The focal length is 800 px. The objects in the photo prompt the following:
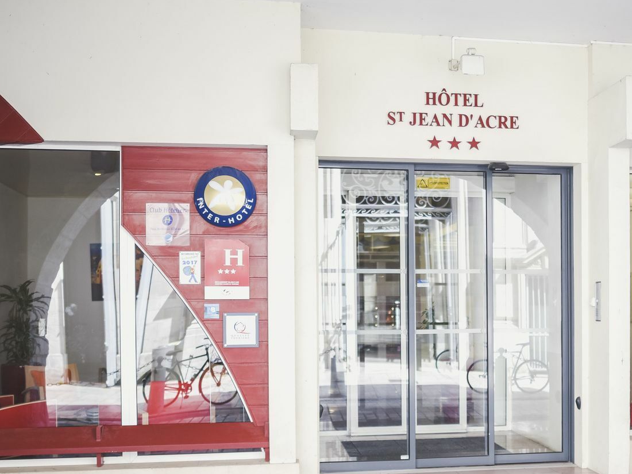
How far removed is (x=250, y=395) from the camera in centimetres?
559

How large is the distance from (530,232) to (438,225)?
0.79 m

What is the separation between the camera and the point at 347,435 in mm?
6462

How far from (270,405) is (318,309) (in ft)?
2.66

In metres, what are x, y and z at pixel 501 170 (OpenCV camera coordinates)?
(1.49, -0.53, 6.34)

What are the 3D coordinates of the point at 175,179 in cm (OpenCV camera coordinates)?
(-96, -39, 568)

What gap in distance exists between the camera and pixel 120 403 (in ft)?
18.6

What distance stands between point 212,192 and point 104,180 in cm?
76

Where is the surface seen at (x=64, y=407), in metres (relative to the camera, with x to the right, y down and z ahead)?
(-1.74, 1.19, 5.70)

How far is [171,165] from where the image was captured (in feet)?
18.7

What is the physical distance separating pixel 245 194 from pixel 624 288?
9.64 ft

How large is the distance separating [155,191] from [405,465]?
111 inches

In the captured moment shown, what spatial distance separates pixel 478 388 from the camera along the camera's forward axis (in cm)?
649

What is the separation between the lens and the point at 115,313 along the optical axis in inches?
225

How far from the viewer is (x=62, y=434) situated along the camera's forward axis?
18.2ft

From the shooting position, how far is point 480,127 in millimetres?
6161

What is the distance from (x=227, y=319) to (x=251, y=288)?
0.27 m

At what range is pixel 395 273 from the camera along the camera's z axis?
6423 millimetres
